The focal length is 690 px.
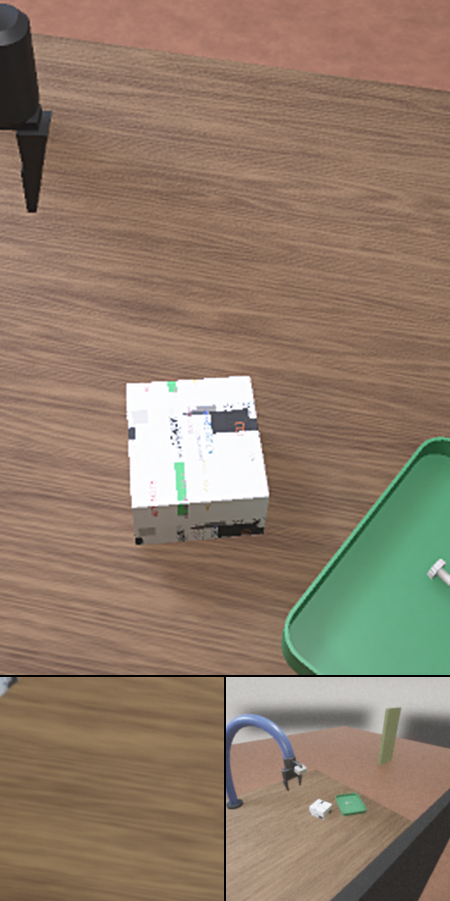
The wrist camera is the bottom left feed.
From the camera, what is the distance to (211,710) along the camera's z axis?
320 millimetres

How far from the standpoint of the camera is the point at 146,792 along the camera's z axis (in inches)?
13.31

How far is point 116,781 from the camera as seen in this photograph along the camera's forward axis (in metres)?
0.338

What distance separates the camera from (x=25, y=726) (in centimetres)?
33.4

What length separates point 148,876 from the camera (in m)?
0.354

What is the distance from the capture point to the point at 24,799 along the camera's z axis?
0.347 meters

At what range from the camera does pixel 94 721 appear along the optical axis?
1.078 feet
